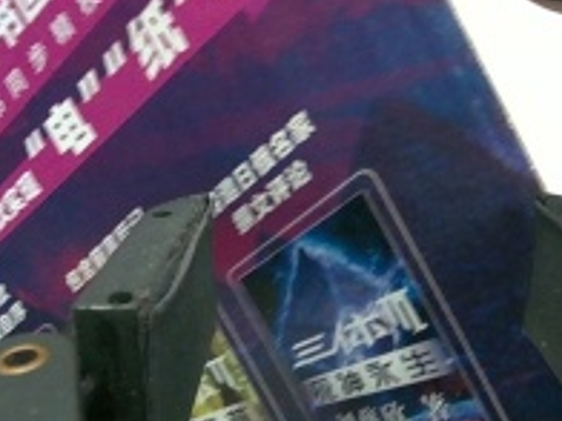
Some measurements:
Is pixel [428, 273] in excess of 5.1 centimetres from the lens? Yep.
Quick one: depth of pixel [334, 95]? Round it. Approx. 11 centimetres.
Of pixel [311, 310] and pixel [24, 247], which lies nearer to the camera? Pixel [311, 310].
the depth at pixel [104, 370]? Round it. Approx. 7 centimetres.
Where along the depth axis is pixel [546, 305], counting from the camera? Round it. Approx. 9 centimetres.
